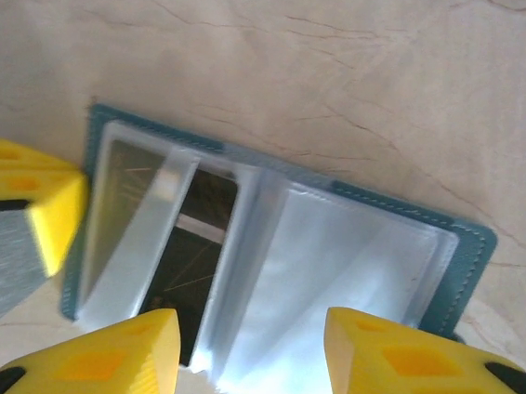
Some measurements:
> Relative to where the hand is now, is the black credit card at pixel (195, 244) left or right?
Left
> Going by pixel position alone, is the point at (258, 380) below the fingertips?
Yes
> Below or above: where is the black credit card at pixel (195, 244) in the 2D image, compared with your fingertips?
Above
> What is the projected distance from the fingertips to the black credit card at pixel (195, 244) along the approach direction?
51 millimetres
